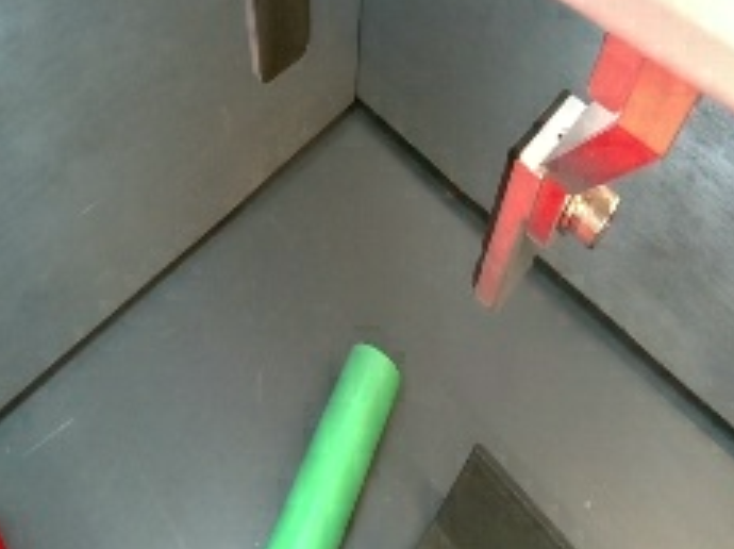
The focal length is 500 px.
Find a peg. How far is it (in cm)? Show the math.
Location: (336, 473)
Edges: (300, 461), (363, 484)
Apparent size = sqrt((363 - 300)^2 + (484 - 461)^2) = 67 px
Real size ≈ 3.3 cm
Depth = focal length * real size / apparent size = 500 * 3.3 / 67 = 24.6 cm
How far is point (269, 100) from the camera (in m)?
0.368
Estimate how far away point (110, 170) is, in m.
0.314
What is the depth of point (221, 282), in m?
0.339
